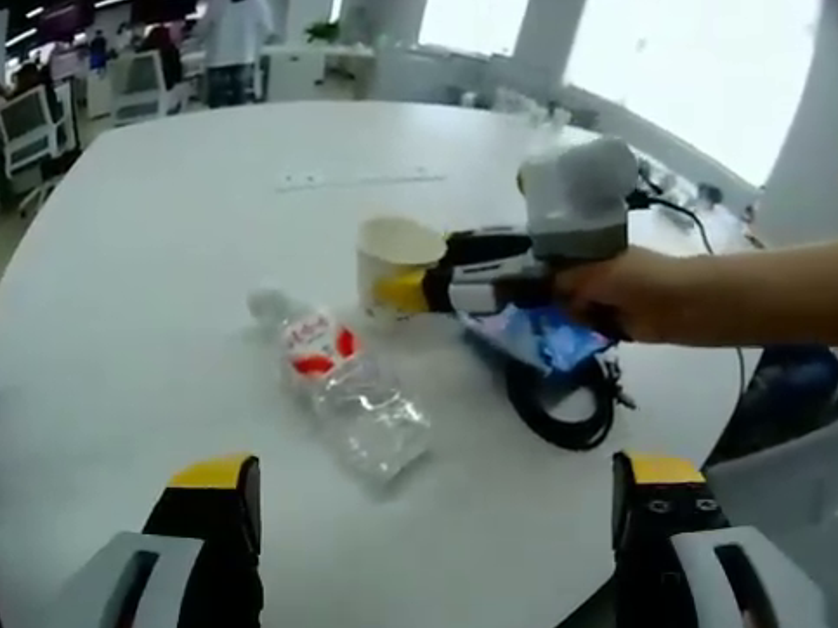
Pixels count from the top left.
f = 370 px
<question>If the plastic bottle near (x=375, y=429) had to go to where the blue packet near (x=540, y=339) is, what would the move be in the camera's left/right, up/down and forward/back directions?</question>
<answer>Right: 12.2cm / up: 5.0cm / forward: 6.5cm.</answer>
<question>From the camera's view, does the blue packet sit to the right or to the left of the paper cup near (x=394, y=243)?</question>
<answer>Right.</answer>
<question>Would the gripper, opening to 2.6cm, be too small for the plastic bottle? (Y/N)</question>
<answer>Y.</answer>
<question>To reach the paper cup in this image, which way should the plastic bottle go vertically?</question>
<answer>Up.</answer>
